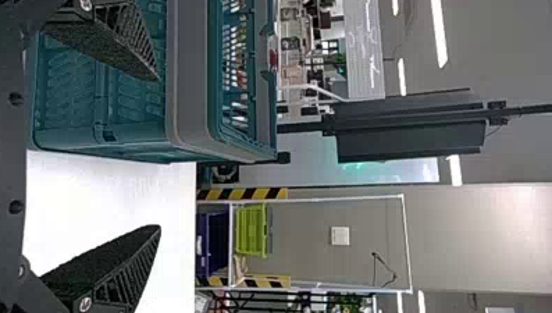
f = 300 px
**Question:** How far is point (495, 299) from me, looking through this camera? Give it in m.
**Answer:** Its depth is about 2.69 m.

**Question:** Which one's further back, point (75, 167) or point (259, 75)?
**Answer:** I'd go with point (259, 75).

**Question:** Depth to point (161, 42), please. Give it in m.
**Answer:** It's roughly 0.34 m from the lens.

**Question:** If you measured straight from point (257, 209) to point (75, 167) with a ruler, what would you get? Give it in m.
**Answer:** Roughly 1.60 m in a straight line.

